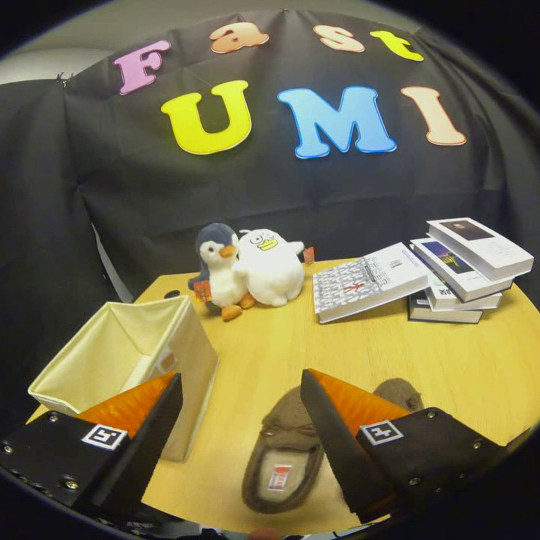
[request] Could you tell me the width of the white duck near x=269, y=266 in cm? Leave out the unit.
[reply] 16
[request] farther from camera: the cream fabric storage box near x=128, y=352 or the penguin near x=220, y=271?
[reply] penguin
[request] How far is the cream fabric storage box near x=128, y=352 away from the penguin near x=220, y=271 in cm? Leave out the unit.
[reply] 29
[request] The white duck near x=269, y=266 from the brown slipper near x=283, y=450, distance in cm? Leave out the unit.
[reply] 41
